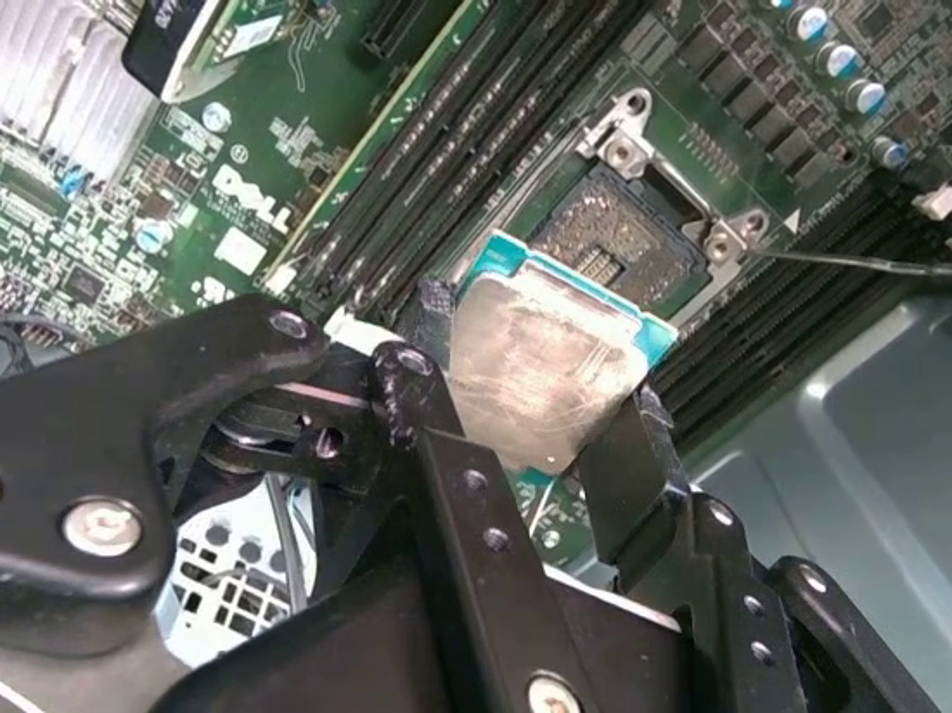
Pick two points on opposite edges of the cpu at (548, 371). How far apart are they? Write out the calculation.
Real size ≈ 4.1 cm
Edge pixels: (452, 316), (615, 411)
Size in the image = √((615 − 452)² + (411 − 316)²) = 189 px
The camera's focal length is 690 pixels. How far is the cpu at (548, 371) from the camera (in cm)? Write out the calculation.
Distance from the camera = focal length × real size ÷ size in the image = 690 × 4.1 ÷ 189 = 15.0 cm
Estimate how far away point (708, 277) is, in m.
0.23
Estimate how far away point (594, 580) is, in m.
0.29
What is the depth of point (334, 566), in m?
0.10
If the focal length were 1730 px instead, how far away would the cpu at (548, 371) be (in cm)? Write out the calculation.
Distance from the camera = focal length × real size ÷ size in the image = 1730 × 4.1 ÷ 189 = 37.5 cm
